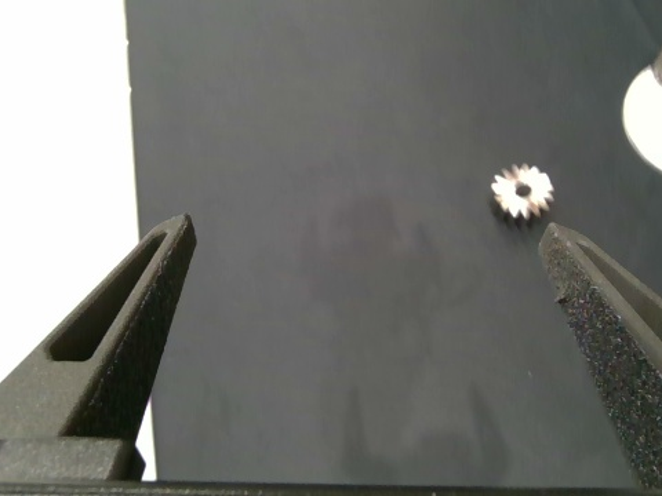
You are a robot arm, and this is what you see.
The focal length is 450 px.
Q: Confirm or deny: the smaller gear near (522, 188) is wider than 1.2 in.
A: yes
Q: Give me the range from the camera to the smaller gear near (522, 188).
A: The depth is 412 mm.
